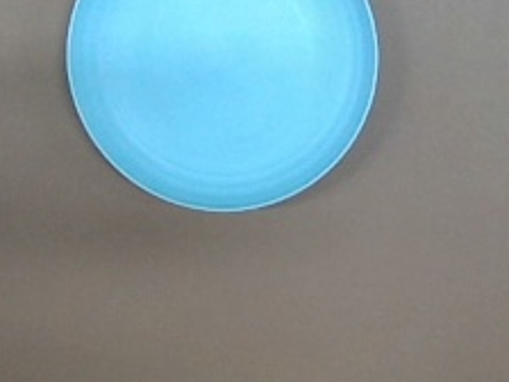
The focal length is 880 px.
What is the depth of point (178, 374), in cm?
63.7
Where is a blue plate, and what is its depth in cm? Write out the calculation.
Pixel: (221, 57)
Edges: (67, 56), (378, 56)
Apparent size = 378 - 67 = 311 px
Actual size ≈ 20.4 cm
Depth = focal length × actual size / apparent size = 880 × 20.4 / 311 = 57.7 cm
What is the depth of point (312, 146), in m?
0.59
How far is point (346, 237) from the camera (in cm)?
61.0
